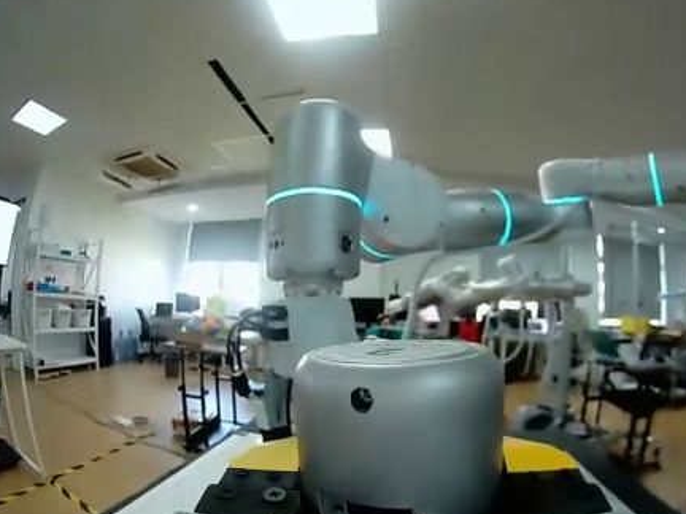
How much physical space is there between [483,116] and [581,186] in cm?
242.0

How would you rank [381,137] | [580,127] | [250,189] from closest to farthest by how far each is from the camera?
[580,127], [381,137], [250,189]

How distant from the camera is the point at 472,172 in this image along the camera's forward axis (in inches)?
140.57

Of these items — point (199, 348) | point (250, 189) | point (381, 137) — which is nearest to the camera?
point (199, 348)

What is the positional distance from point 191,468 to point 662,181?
866 millimetres

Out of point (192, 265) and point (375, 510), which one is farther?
point (192, 265)

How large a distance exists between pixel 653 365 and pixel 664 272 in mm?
3412

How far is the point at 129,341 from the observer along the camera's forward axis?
4375 millimetres

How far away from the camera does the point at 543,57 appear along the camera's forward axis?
1.632 meters

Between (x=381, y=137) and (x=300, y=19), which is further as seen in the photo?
(x=381, y=137)

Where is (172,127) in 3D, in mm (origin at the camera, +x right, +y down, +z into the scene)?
(-1717, -1283, 2834)

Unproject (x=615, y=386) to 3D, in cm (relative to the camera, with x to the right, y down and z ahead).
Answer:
(201.3, 94.5, 177.1)

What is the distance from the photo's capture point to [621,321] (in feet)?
11.370

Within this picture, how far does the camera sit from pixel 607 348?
5.571 feet

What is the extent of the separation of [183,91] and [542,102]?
9.294 ft

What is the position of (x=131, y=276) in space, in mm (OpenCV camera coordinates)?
(-3359, 196, 4522)

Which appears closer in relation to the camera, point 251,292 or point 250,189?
point 250,189

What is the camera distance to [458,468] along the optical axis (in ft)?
0.188

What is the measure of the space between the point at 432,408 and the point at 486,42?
2.277m

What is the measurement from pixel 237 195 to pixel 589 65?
4216 mm

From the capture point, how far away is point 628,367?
1.378 metres

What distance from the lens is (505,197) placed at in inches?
18.51

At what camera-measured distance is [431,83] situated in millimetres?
2192
